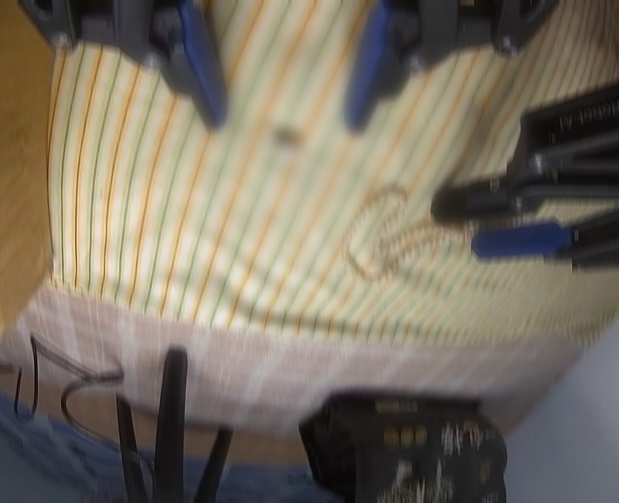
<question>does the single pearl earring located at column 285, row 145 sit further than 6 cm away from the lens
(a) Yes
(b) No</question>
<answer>(a) Yes</answer>
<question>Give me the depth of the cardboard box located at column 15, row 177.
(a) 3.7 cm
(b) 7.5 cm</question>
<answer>(b) 7.5 cm</answer>
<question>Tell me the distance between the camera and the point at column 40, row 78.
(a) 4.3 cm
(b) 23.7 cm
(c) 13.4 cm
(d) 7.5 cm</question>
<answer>(d) 7.5 cm</answer>
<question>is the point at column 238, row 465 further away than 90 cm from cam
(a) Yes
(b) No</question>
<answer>(b) No</answer>
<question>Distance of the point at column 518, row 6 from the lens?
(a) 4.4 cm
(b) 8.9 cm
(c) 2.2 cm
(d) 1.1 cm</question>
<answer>(a) 4.4 cm</answer>
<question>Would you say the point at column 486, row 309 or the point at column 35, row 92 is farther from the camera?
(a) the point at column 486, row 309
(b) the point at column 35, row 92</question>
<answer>(a) the point at column 486, row 309</answer>
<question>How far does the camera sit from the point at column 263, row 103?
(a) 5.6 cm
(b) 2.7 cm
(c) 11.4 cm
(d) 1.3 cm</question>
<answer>(c) 11.4 cm</answer>
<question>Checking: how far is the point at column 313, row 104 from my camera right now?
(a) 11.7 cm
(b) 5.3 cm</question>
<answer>(a) 11.7 cm</answer>
